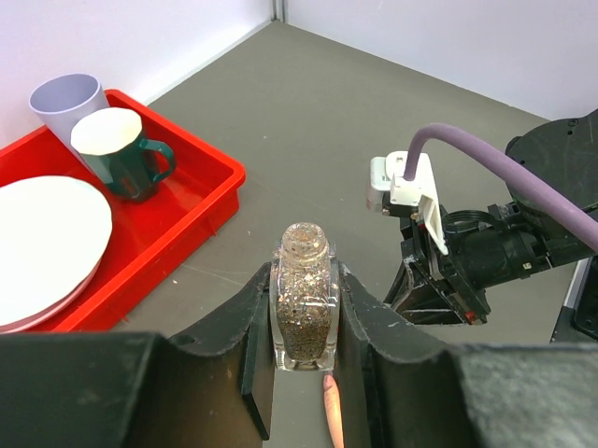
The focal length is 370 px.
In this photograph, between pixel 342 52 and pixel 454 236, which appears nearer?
pixel 454 236

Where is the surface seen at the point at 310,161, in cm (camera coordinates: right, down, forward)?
(1.1, -9.8, 57.2)

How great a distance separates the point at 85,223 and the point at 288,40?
1.846 feet

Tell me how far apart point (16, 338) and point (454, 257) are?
27.4 cm

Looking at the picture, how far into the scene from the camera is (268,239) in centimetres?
49.0

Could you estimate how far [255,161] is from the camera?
22.61 inches

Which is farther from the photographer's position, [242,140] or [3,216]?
[242,140]

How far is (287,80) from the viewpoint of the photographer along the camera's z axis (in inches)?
27.37

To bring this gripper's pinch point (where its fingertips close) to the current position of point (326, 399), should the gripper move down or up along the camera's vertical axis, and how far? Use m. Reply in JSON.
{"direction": "down", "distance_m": 0.156}

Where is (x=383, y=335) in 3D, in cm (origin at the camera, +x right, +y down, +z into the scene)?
(1.7, 2.4, 7.9)

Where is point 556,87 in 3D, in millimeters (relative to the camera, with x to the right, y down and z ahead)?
(421, -229, 601)

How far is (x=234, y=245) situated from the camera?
0.486 metres

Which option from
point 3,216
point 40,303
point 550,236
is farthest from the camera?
point 3,216

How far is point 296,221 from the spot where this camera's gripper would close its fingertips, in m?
0.358

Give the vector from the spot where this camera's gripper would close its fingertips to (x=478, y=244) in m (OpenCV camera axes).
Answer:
(0.131, -0.005, 0.124)

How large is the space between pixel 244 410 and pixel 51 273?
458 mm

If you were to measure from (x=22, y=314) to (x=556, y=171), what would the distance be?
495 millimetres

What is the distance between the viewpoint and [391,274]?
0.459 metres

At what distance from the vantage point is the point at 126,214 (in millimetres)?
513

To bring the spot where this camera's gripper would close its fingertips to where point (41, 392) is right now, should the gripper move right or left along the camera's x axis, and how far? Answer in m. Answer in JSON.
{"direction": "left", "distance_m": 0.023}

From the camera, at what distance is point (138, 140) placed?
1.447 ft

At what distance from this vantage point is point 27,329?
41.2 centimetres

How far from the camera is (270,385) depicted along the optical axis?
11.1cm

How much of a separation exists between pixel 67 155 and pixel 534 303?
67.0cm

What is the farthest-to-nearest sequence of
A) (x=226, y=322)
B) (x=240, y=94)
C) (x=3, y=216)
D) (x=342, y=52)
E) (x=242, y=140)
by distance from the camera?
(x=342, y=52), (x=240, y=94), (x=242, y=140), (x=3, y=216), (x=226, y=322)

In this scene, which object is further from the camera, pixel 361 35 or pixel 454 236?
pixel 361 35

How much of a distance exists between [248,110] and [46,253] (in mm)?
380
